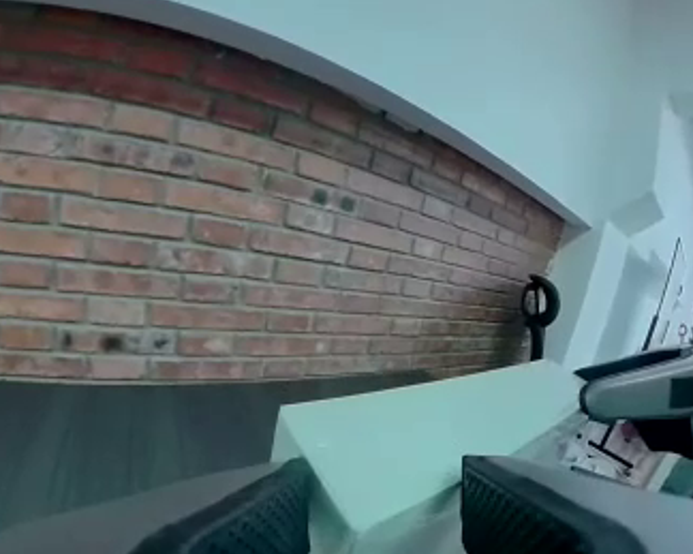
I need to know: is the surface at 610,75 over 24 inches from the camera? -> yes
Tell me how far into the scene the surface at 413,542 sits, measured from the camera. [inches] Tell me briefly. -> Roughly 3.6 inches.
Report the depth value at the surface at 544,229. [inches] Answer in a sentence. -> It's roughly 46.9 inches from the lens.
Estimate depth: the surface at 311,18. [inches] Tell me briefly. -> Depth: 18.9 inches.
